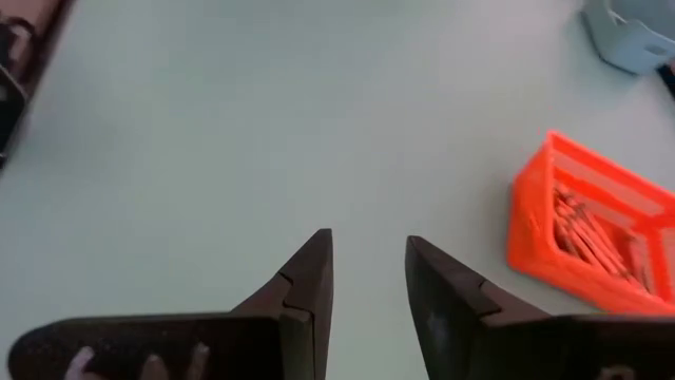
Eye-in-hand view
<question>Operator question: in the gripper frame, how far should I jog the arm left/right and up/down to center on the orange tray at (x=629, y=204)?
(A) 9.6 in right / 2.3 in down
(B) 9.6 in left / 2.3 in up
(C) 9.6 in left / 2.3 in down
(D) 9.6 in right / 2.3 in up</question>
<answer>A</answer>
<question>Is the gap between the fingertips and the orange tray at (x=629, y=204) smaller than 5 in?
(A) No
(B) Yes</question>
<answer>A</answer>
